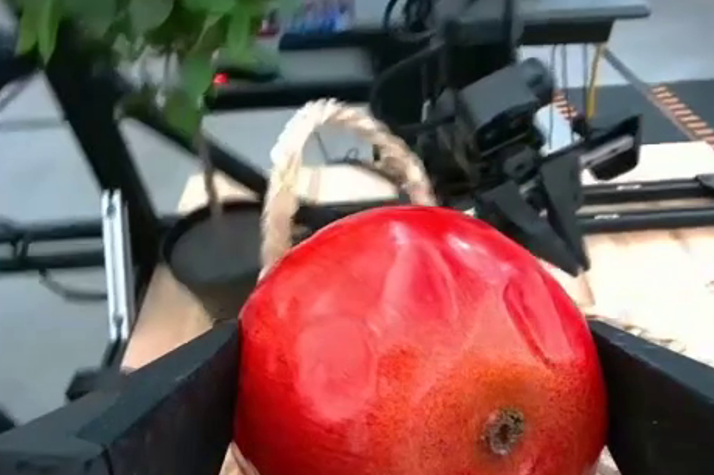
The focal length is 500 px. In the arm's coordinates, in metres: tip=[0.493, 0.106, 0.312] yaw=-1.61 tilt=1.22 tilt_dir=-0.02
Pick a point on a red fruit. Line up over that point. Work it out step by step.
Red fruit: pixel (419, 376)
Where the gripper would land: (419, 337)
Gap right in the picture ~ -0.002 m
Gap up in the picture ~ -0.024 m
Picture right, in the arm's axes = (cos(yaw), sin(yaw)) = (cos(-1.61), sin(-1.61)) = (-0.039, -0.999)
Picture up, in the arm's axes = (-sin(yaw), cos(yaw)) = (0.999, -0.039)
Move = gap right * picture right + gap up * picture up = -0.002 * (-0.039, -0.999) + (-0.024) * (0.999, -0.039) = (-0.024, 0.003) m
Goal = tip + move = (0.493, 0.106) + (-0.024, 0.003) = (0.469, 0.109) m
Distance to move = sqrt((-0.024)**2 + 0.003**2) = 0.024 m
Lined up before the move (within 0.02 m)? 0.024 >= 0.02, so no
